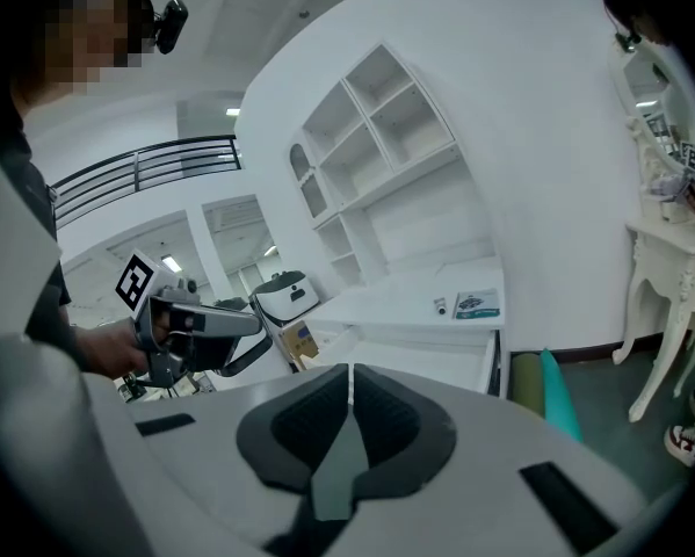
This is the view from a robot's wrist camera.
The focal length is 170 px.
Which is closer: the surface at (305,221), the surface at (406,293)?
the surface at (406,293)
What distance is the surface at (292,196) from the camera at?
164.2 centimetres
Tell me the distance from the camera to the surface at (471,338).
45.0 centimetres
